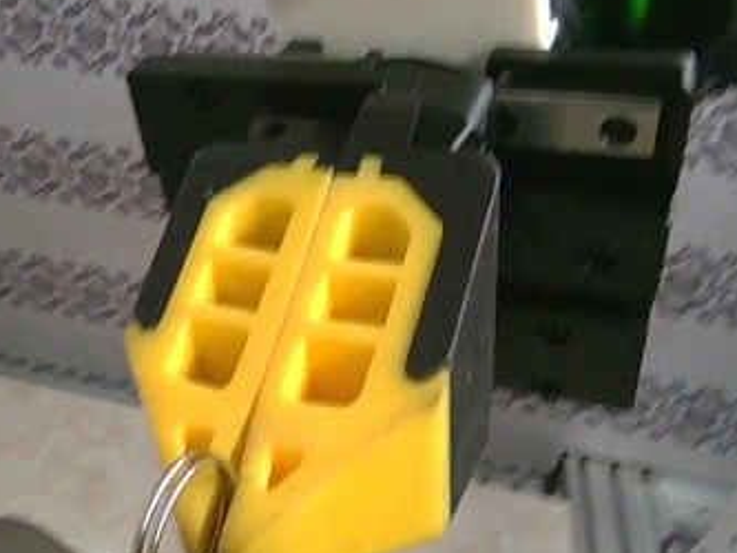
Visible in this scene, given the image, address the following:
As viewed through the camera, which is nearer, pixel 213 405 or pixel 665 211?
pixel 213 405

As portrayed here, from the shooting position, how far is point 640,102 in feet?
0.51

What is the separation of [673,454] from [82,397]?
57.6 cm

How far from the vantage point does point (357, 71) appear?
0.522 feet

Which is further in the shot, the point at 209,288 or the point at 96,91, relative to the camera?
the point at 96,91

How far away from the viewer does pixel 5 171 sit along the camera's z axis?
819 mm

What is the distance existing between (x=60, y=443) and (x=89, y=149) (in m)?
0.28

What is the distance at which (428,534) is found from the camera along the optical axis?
0.439 ft

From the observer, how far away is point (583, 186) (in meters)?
0.17

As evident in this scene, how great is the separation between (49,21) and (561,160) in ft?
2.25

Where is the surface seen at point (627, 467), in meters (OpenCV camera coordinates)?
(0.249, 0.187, 0.877)

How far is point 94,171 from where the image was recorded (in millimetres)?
807

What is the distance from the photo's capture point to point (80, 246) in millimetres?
849

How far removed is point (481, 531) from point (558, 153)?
65.4cm

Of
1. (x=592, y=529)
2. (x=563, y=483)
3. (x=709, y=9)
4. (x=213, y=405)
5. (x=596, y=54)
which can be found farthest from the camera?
(x=563, y=483)

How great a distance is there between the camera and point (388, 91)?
152 millimetres

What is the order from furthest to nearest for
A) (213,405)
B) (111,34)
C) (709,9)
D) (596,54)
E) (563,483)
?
(563,483)
(111,34)
(709,9)
(596,54)
(213,405)

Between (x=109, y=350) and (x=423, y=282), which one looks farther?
(x=109, y=350)

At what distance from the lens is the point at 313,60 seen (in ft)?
0.54

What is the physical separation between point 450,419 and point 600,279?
60mm

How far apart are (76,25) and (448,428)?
0.71m

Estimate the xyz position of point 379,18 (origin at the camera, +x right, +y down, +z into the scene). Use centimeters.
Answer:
(0.2, -4.8, 16.8)

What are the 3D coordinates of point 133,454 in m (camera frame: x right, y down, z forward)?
(-0.217, 0.165, 0.780)
